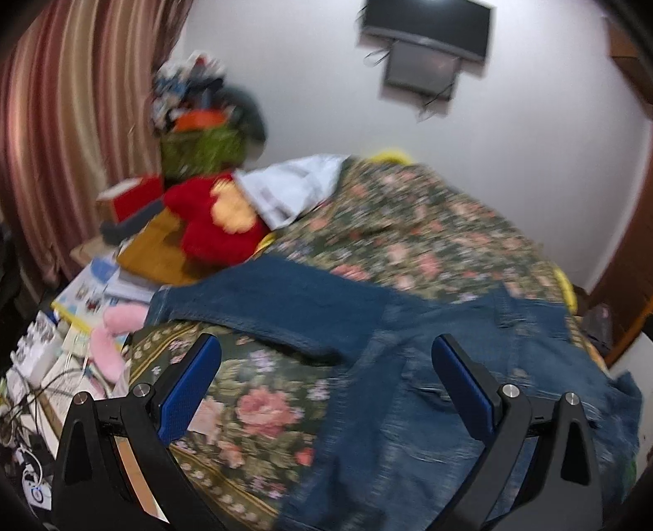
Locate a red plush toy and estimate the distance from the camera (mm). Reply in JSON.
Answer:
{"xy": [209, 221], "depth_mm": 478}

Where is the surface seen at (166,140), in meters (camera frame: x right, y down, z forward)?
(-0.968, -0.754, 1.182)

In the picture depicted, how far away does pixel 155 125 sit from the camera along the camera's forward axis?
1.13 metres

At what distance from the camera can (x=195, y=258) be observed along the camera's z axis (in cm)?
45.0

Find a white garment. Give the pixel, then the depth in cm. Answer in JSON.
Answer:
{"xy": [291, 191], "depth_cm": 63.6}

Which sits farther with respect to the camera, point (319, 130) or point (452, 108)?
point (319, 130)

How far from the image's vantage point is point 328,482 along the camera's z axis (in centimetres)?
18.5

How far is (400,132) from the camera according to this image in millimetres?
1346

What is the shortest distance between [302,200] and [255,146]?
49.67 inches

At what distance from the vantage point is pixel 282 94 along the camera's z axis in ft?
4.42

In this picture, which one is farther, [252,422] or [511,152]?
[511,152]

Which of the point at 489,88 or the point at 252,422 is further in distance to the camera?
the point at 489,88

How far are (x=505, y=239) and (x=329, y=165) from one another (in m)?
0.60

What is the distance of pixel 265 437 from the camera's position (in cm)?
22.1

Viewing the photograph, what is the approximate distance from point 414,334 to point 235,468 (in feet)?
0.97

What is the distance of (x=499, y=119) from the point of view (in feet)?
3.58

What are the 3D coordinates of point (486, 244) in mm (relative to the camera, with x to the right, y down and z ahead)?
(387, -51, 528)

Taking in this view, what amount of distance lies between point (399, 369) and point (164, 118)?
1.69 meters

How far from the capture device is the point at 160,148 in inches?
48.69
